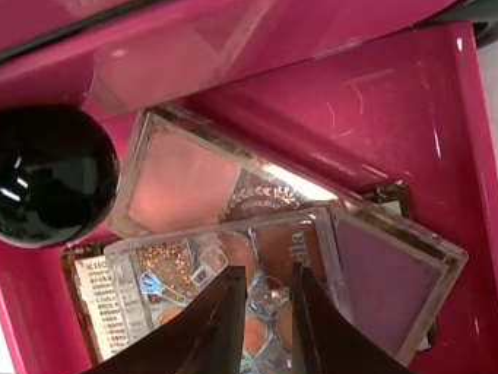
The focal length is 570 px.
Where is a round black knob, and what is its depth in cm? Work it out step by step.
Location: (37, 167)
Edge pixels: (37, 107), (37, 246)
Size in pixels = 246 − 107 = 139 px
Actual size ≈ 2.8 cm
Distance = focal length × actual size / size in pixels = 570 × 2.8 / 139 = 11.5 cm
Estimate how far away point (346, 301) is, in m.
0.16
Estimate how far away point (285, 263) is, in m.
0.17
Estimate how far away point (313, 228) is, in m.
0.16
